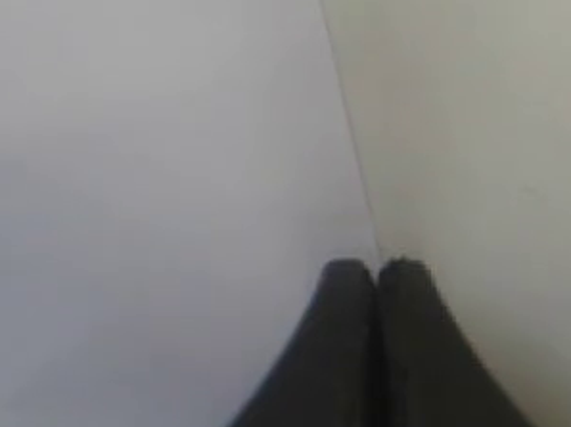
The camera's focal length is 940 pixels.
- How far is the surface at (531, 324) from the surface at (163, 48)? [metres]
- They're about 0.064 m apart.
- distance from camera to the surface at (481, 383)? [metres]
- The camera is 0.088 m from the surface at (481, 383).
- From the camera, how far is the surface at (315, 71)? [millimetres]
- The camera is 133 mm from the surface at (315, 71).
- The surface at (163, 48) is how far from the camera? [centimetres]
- Somewhere near 13.5 cm.
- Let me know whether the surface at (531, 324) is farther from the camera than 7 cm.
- yes
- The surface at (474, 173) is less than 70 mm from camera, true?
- no
